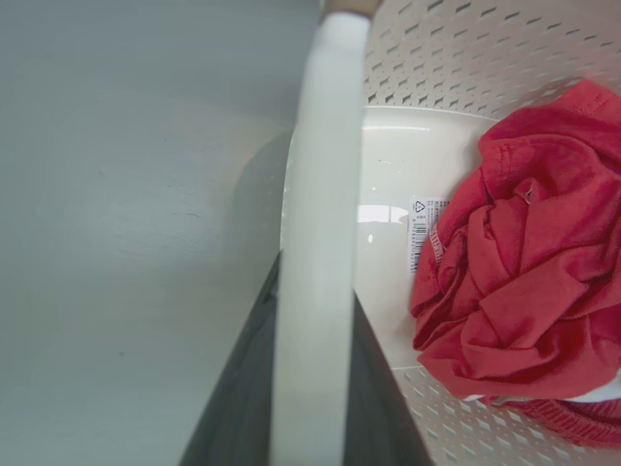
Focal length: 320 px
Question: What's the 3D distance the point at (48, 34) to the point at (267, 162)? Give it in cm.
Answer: approx. 15.4 centimetres

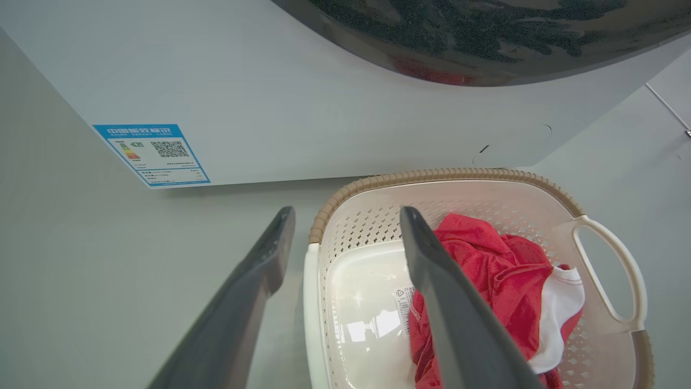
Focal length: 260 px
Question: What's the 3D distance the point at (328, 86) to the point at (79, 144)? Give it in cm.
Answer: approx. 42.1 centimetres

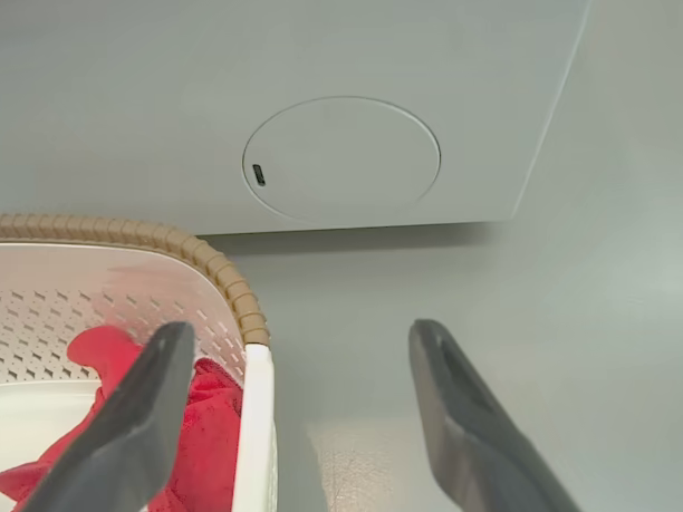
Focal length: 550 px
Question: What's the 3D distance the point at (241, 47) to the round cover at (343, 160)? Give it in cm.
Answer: approx. 8.9 centimetres

